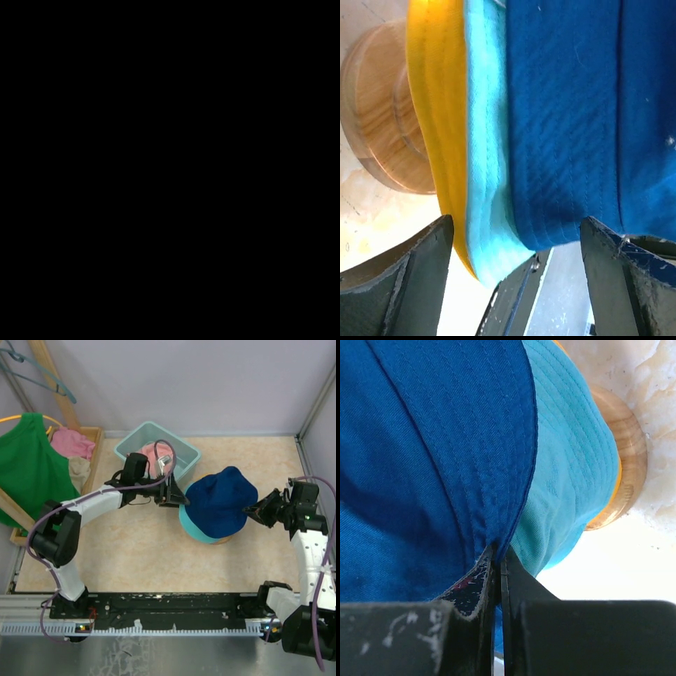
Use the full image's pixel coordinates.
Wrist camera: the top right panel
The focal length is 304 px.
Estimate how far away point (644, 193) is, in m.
0.147
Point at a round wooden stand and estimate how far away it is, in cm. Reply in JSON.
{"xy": [380, 126], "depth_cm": 22.8}
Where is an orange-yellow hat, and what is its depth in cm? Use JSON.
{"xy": [438, 115], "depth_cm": 13.8}
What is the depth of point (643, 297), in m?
0.074
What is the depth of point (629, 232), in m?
0.162
